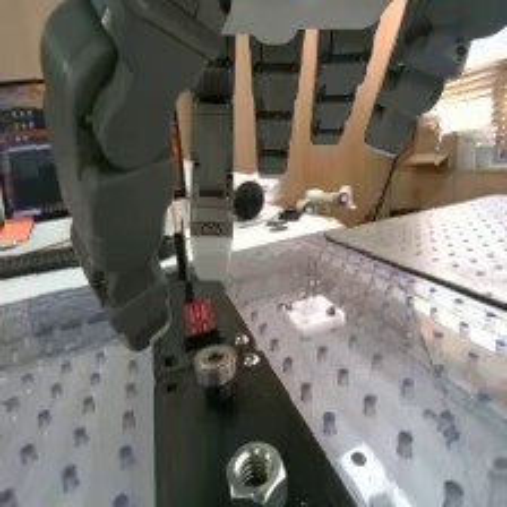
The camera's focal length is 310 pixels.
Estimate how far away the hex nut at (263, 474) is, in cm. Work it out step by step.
Actual span ≈ 2.0 cm
Edges: (227, 474), (286, 474)
Span in pixels = 286 − 227 = 59 px
Depth = focal length × actual span ÷ span in pixels = 310 × 2.0 ÷ 59 = 10.5 cm
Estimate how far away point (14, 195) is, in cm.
92.5
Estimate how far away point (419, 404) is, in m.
0.158
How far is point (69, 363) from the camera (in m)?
0.234
